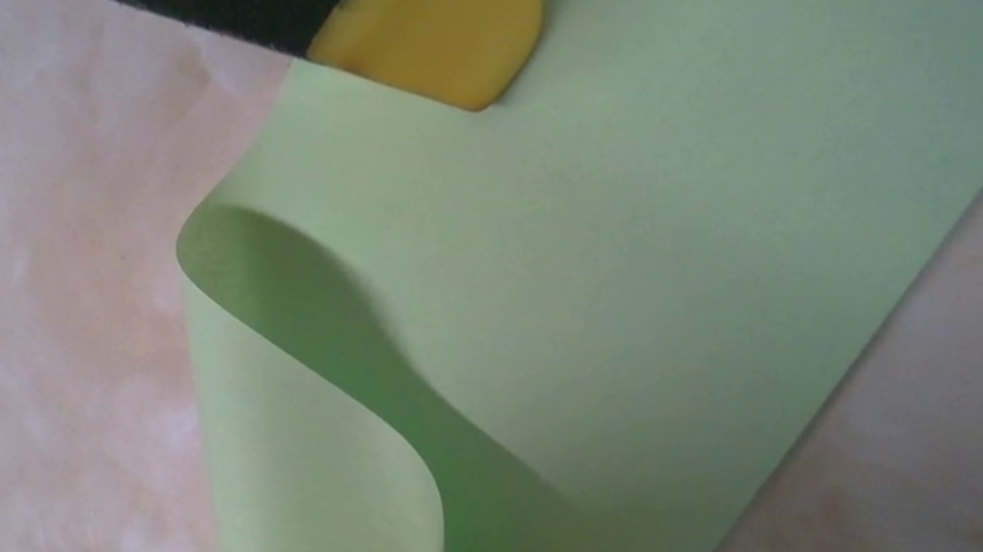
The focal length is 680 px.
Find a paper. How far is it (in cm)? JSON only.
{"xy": [594, 293], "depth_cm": 9.5}
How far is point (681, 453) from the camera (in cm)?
9.0
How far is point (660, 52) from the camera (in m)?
0.092
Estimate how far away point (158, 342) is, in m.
0.128
